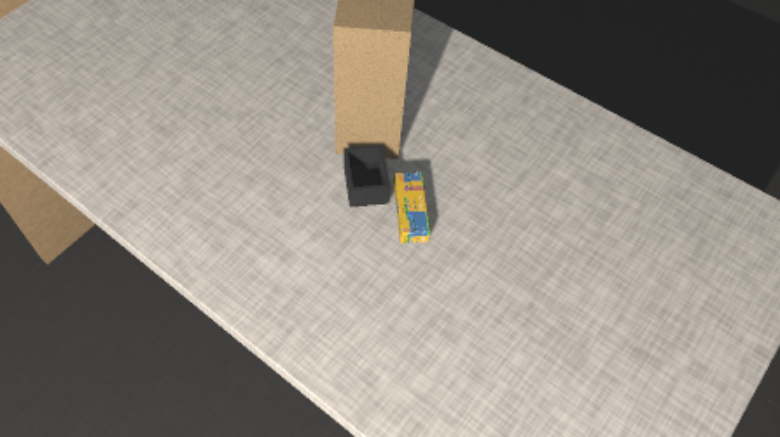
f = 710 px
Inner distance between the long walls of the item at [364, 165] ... 4.5 cm
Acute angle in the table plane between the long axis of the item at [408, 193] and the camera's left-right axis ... 85°
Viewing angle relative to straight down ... 33°
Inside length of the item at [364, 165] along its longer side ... 6.3 cm
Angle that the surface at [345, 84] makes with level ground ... 90°
